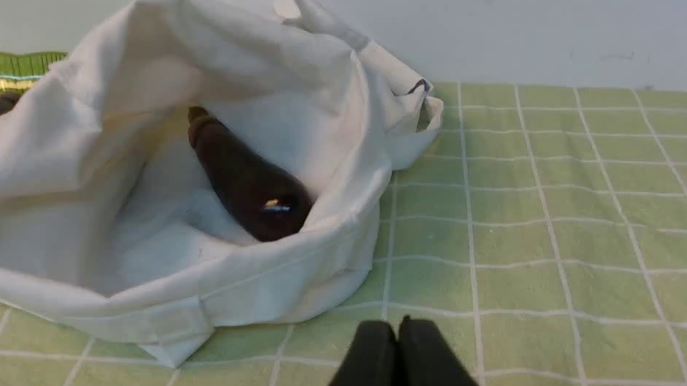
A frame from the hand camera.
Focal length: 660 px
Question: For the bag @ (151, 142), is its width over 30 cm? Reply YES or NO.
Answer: NO

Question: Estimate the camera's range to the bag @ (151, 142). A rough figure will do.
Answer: about 41 cm

